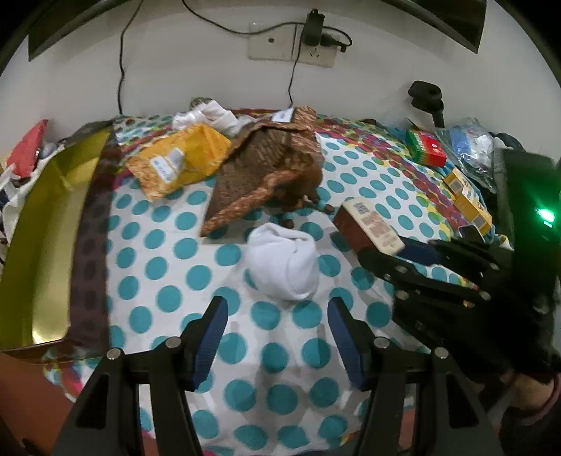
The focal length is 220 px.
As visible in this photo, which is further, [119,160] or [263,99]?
[263,99]

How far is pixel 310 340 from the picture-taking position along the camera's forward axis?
0.501ft

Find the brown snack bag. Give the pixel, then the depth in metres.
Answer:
(266,175), 0.147 metres

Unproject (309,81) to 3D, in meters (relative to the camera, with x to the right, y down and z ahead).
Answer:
(0.066, -0.331, 0.351)

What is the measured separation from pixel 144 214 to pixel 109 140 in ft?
0.516

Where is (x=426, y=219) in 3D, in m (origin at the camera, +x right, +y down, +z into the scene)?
(0.211, -0.032, 0.250)

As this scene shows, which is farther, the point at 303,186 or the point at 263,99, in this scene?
the point at 263,99

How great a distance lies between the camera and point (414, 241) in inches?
6.02

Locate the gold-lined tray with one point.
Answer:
(52,228)

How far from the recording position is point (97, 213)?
0.176m

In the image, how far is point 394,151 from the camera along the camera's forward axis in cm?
35.6

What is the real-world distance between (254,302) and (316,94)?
0.432m

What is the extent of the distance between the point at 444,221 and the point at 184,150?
0.368 metres

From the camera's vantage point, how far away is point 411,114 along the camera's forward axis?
0.390m

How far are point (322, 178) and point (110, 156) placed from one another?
0.966 feet

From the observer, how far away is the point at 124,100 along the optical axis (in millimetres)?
323

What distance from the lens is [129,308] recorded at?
0.150 meters

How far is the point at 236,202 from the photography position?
16.4 cm
